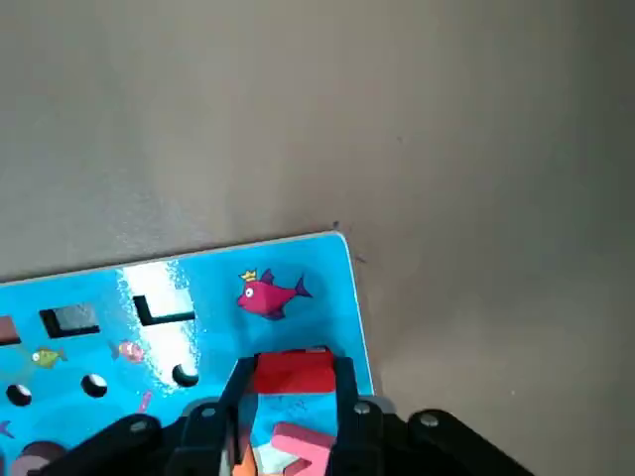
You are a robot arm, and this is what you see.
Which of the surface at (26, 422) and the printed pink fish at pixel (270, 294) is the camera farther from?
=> the surface at (26, 422)
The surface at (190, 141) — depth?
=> 14.7cm
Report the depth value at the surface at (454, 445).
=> 9.1cm
